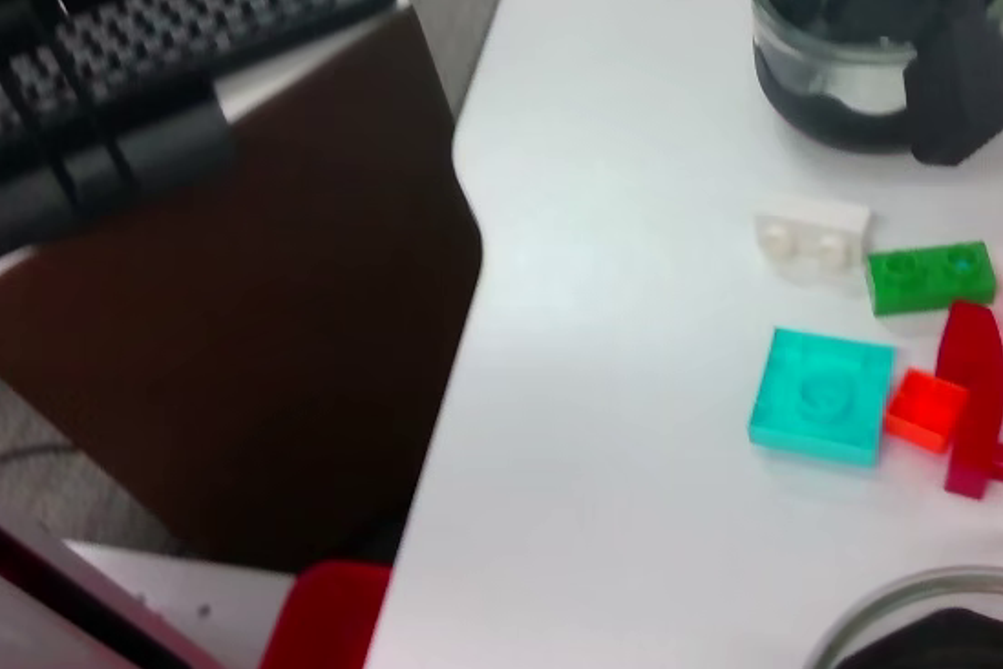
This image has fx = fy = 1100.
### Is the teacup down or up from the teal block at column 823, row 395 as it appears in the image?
Up

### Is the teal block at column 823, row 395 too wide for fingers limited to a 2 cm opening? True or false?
True

